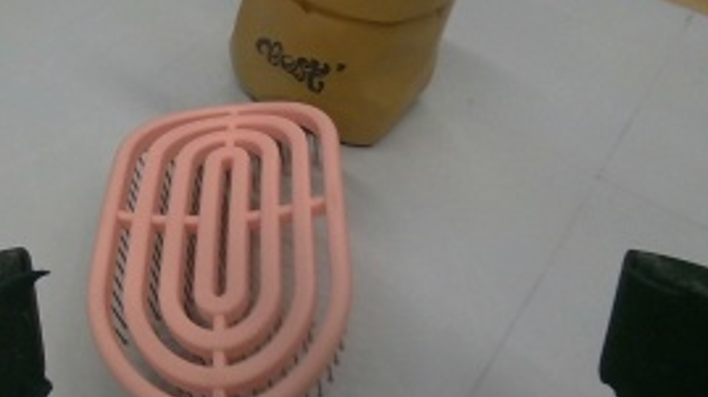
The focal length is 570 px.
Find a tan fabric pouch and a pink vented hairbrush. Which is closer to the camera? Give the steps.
Tan fabric pouch: at (348, 27), depth ≈ 19.2 cm
Pink vented hairbrush: at (222, 253), depth ≈ 17.0 cm
Depths: 17.0 < 19.2
Closer: pink vented hairbrush
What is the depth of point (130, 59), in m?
0.264
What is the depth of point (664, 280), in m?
0.078
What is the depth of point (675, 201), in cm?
22.4
